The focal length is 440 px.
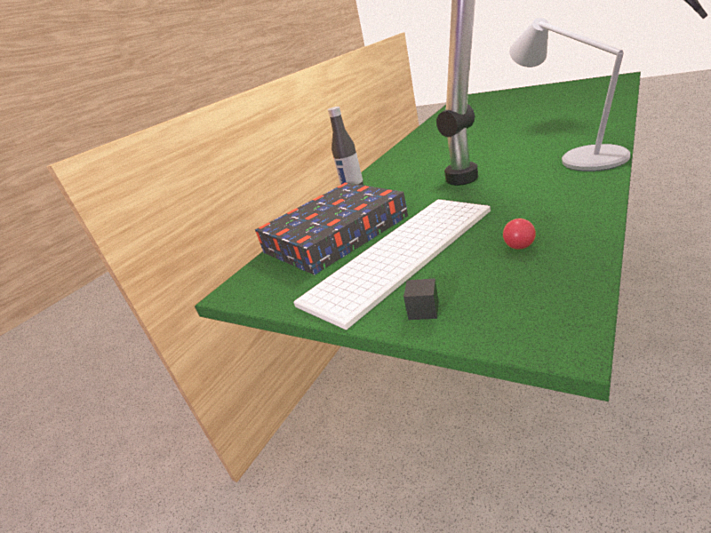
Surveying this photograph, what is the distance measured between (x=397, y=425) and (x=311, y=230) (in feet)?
2.446

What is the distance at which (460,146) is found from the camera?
103.0cm

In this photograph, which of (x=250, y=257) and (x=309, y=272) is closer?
(x=309, y=272)

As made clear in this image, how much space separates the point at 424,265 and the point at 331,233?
193 mm

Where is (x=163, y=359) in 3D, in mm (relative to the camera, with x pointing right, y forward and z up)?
(-460, 1046, -223)

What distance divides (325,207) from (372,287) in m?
0.313

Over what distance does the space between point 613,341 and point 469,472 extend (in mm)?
760

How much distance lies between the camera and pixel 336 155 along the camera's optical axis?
3.566ft

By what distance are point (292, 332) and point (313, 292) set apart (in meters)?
0.077

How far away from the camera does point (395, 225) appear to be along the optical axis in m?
0.957

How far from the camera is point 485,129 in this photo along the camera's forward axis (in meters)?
1.425

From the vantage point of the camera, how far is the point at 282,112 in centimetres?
132.2

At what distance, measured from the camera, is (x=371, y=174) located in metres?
1.291

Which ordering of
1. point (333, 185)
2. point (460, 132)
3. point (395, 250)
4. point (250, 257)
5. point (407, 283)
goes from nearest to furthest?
point (407, 283)
point (395, 250)
point (460, 132)
point (250, 257)
point (333, 185)

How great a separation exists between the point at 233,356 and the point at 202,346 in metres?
0.118

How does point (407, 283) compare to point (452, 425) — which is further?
point (452, 425)

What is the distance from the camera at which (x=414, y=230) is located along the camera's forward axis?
87.5cm

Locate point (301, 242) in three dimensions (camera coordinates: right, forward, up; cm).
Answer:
(-10.4, 84.5, 4.7)

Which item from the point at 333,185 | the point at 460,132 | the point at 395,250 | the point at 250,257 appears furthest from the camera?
the point at 333,185

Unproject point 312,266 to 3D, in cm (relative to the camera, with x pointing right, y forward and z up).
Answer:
(-8.3, 83.6, 0.1)

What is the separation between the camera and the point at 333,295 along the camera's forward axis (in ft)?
2.415

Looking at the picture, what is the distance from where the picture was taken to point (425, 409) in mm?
1357
